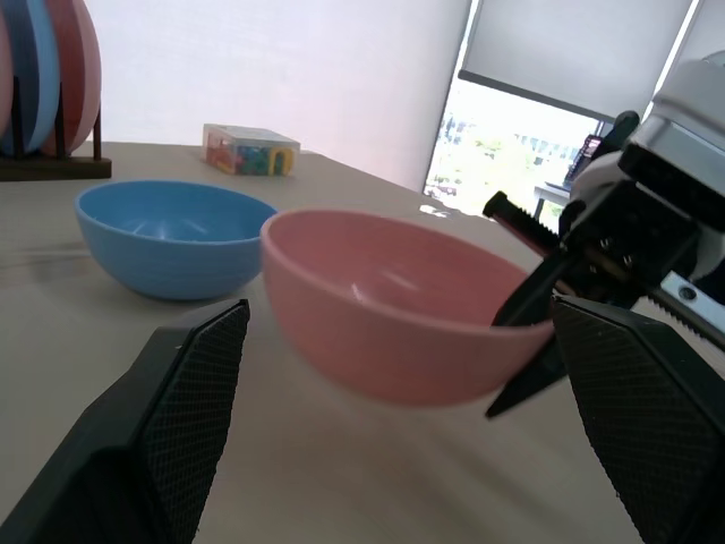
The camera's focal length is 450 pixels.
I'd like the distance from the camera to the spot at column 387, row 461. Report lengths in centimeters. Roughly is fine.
20 cm
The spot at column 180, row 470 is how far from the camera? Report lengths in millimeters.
67 mm
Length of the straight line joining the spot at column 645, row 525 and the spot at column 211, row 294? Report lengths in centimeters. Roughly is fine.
27 cm
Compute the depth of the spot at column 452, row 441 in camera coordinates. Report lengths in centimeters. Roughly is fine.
22 cm
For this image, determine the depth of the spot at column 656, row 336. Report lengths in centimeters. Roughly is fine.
7 cm
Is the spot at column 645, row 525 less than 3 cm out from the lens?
Nope
